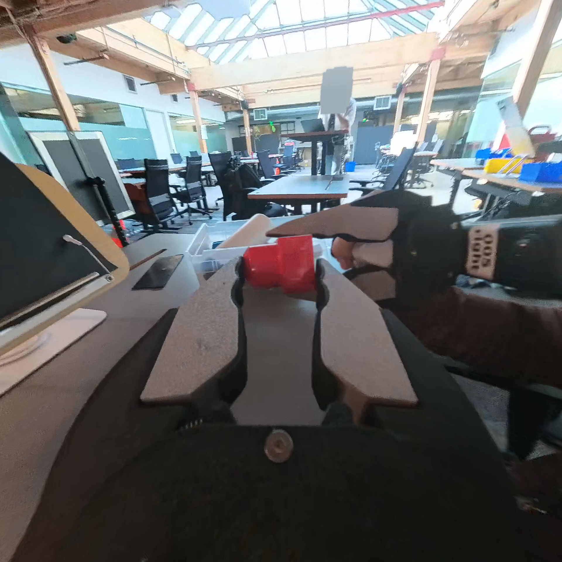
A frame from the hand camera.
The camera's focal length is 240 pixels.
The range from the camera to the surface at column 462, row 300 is 0.31 m.
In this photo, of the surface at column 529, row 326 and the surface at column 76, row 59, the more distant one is the surface at column 76, row 59.
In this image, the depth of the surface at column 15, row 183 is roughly 0.37 m.
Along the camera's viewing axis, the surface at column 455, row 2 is 4.22 m out.
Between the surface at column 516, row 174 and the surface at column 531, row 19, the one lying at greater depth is the surface at column 531, row 19.
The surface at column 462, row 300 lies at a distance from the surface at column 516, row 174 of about 2.42 m.
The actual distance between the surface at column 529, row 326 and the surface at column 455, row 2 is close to 6.97 m.
